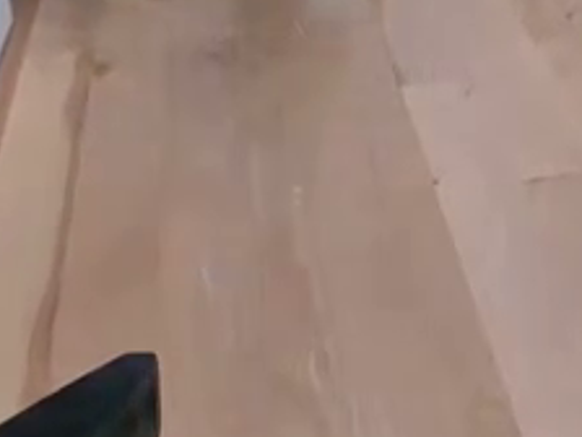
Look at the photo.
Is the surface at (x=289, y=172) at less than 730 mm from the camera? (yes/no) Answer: yes
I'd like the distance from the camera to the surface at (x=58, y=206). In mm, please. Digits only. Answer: 443
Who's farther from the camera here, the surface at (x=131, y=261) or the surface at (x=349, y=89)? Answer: surface at (x=349, y=89)
